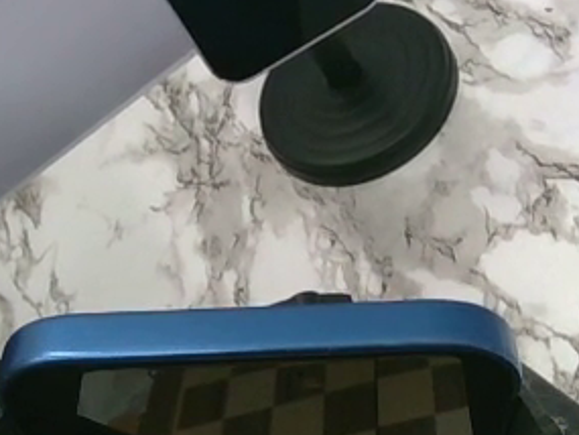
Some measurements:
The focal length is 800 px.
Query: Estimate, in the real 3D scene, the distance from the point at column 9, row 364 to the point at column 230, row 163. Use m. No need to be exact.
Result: 0.37 m
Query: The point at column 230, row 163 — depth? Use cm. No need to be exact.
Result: 47 cm
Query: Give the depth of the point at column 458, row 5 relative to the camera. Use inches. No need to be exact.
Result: 18 in
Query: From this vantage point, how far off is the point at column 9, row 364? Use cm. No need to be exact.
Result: 10 cm
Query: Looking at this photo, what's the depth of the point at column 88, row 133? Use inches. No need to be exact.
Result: 21 in
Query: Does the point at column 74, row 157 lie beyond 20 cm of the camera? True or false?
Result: true
